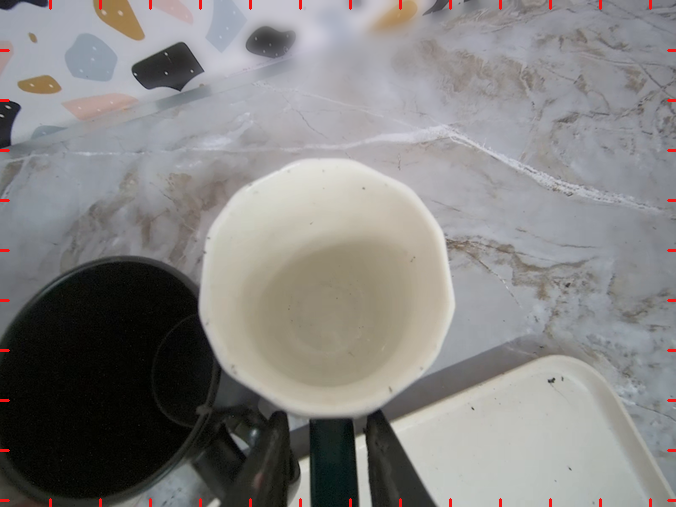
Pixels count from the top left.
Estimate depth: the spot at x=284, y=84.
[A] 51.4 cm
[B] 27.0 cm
B
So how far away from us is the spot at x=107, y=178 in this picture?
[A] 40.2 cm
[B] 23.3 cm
B
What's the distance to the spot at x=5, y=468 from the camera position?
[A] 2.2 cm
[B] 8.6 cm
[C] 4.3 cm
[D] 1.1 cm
B
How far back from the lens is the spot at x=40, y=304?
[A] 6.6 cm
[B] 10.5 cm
B
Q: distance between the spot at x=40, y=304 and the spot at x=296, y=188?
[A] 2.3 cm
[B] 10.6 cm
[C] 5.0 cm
B
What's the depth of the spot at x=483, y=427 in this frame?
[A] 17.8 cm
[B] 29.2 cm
A
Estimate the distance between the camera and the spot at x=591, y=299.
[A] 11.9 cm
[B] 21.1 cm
B
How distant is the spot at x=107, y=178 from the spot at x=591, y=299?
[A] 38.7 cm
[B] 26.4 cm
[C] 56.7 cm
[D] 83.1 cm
A
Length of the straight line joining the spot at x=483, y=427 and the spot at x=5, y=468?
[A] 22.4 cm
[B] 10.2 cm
A
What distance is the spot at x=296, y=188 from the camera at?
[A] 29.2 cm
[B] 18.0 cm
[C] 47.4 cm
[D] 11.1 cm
D
